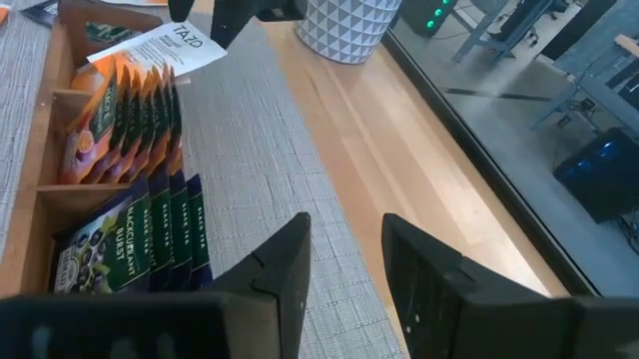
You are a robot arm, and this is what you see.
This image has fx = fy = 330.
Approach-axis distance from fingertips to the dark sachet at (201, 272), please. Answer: 0.034 metres
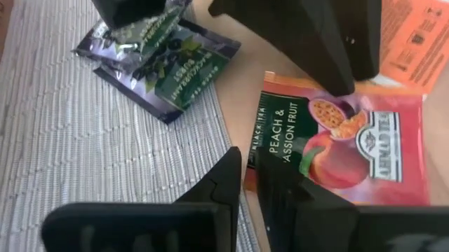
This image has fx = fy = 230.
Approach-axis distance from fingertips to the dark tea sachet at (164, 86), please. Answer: 0.038 metres
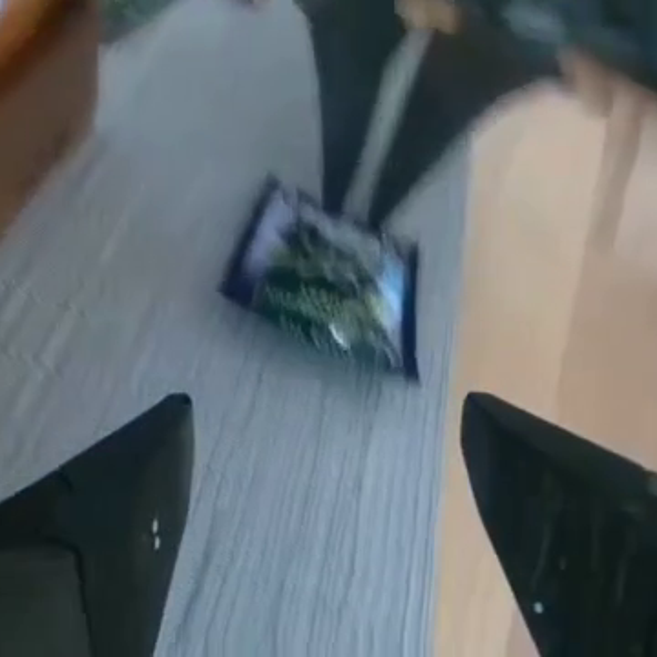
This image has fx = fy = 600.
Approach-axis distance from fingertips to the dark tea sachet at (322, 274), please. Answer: 0.098 metres
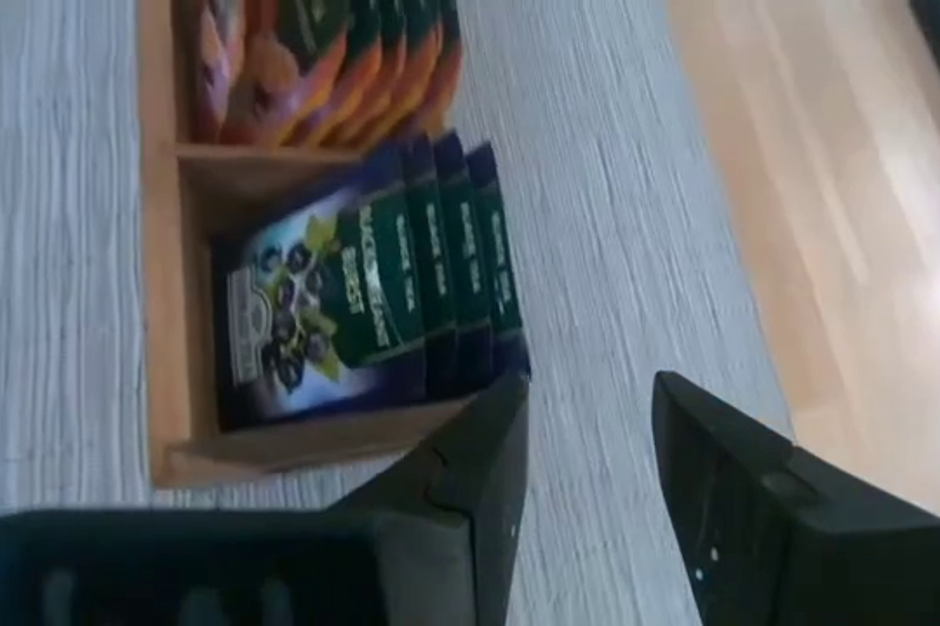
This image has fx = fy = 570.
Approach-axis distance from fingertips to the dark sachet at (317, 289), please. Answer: 0.039 metres
